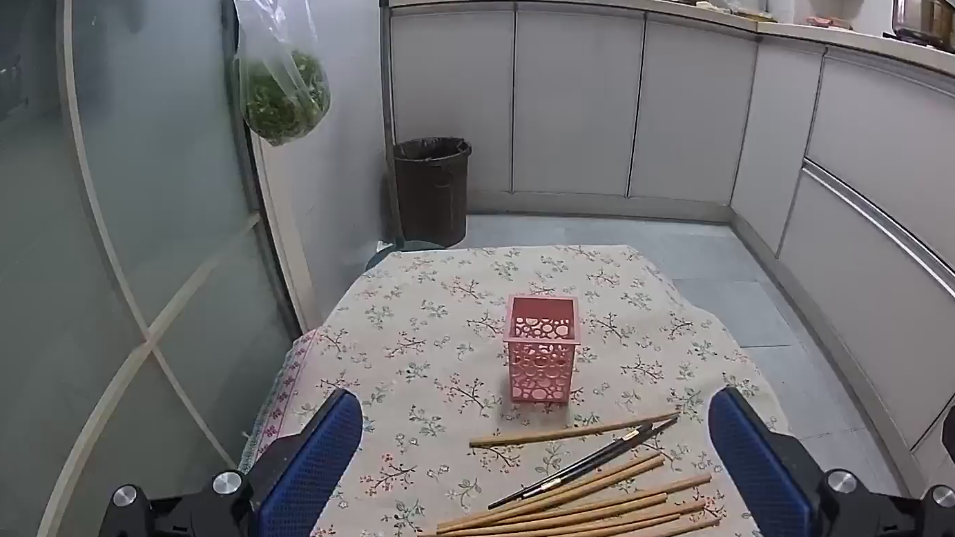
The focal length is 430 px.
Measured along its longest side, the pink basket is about 12.1cm.
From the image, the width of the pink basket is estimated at 6.9cm.
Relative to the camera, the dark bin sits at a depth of 113.1cm.
